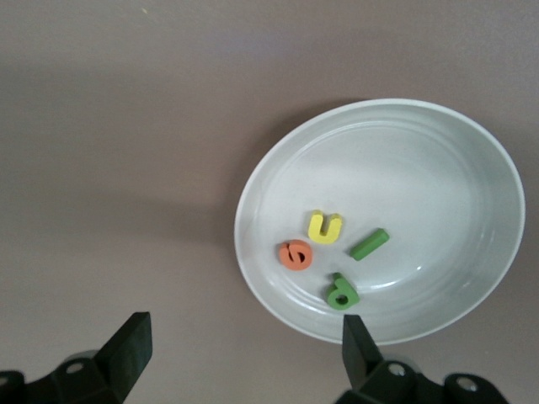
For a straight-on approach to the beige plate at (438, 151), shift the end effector 0.124 metres to the right and 0.087 metres up.
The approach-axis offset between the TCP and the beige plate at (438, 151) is 0.064 metres.
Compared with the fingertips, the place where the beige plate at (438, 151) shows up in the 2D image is higher.
